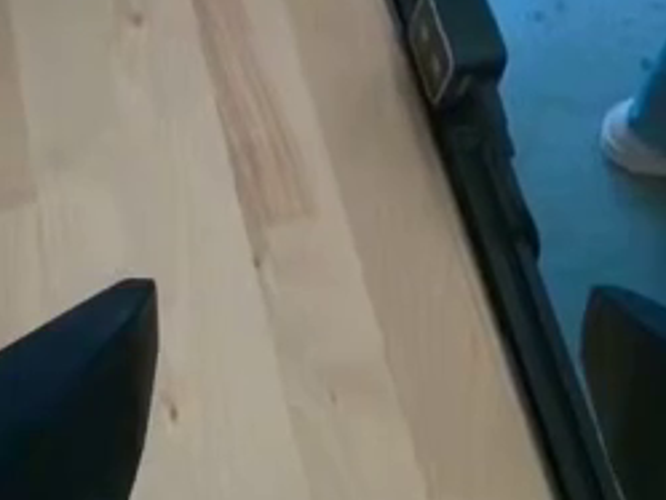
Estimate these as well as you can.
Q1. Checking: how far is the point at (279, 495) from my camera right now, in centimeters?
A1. Approximately 37.3 centimeters.

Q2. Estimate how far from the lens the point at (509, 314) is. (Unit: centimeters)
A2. That's 39.4 centimeters.

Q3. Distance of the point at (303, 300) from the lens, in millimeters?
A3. The point at (303, 300) sits about 398 millimeters away.

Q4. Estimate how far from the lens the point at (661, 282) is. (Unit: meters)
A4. The point at (661, 282) sits about 1.213 meters away.

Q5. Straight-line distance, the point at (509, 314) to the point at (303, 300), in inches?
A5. Close to 3.6 inches.

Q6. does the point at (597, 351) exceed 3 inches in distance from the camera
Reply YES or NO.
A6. YES

